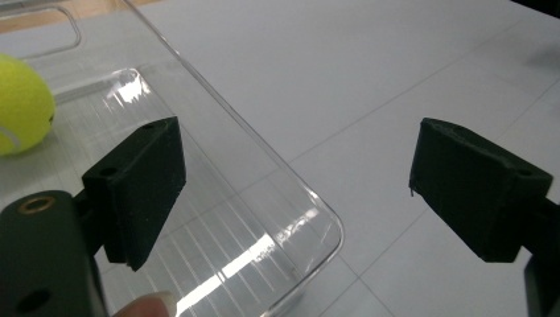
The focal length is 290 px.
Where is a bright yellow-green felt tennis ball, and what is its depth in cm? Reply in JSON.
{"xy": [25, 95], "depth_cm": 17.4}
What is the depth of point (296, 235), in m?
0.18
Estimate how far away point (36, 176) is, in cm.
18.2
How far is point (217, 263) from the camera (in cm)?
16.1
